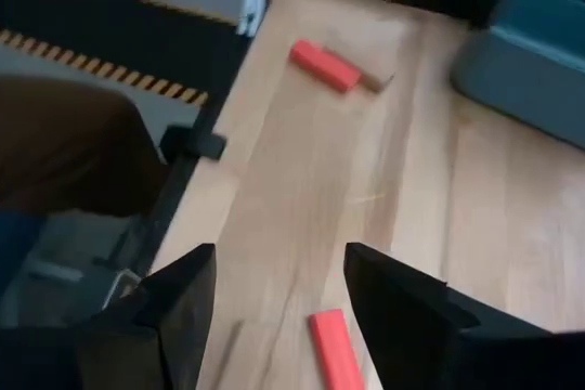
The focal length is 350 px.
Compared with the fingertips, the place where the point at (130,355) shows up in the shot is lower.
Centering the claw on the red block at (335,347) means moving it 0.052 metres right and 0.133 metres down.
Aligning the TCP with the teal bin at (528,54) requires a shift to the right.
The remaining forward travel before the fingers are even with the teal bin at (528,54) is 0.213 metres.
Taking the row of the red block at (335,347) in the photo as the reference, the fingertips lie above it.
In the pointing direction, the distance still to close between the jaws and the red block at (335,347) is 0.099 metres.
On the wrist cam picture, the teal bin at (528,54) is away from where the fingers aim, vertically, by 0.065 metres up.
